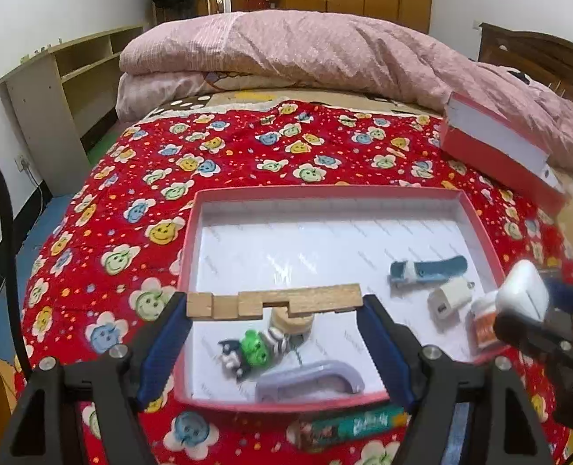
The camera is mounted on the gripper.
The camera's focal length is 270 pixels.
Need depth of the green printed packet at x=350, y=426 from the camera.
The green printed packet at x=350, y=426 sits 5.7 inches from the camera.
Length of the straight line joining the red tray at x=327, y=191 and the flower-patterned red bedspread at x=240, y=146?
The distance from the red tray at x=327, y=191 to the flower-patterned red bedspread at x=240, y=146 is 7.0 inches.
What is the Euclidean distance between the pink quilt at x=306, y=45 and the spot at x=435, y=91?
The actual distance between the pink quilt at x=306, y=45 and the spot at x=435, y=91 is close to 14.1 inches.
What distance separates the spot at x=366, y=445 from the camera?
The camera is separated from the spot at x=366, y=445 by 5.6 inches.
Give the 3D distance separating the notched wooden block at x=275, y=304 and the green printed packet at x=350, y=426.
The 3D distance between the notched wooden block at x=275, y=304 and the green printed packet at x=350, y=426 comes to 4.6 inches.
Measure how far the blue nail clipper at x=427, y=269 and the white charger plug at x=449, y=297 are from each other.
Going straight from the blue nail clipper at x=427, y=269 to the white charger plug at x=449, y=297 covers 1.4 inches.
